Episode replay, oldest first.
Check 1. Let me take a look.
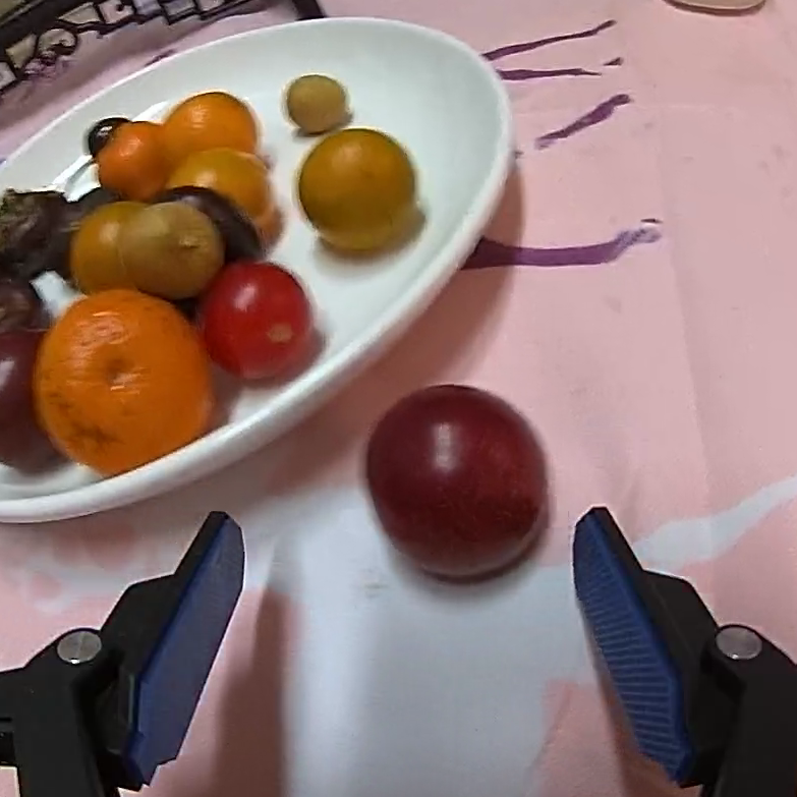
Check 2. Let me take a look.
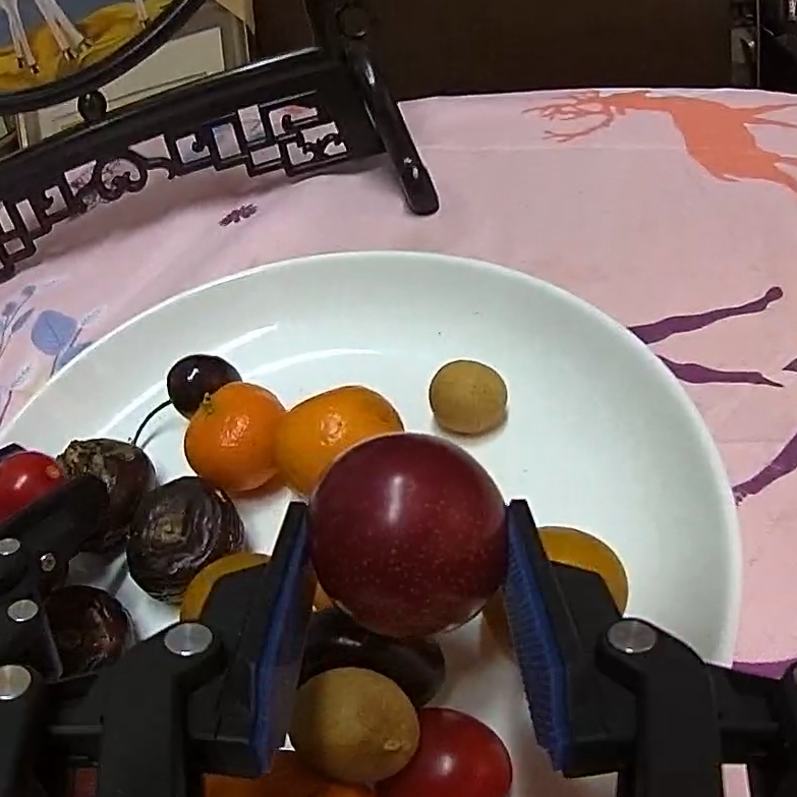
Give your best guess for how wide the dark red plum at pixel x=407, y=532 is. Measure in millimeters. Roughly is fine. Roughly 33 mm
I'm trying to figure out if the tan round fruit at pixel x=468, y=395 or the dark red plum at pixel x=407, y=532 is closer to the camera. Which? The dark red plum
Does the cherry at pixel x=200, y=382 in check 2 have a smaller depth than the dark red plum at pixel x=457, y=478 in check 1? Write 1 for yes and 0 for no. 0
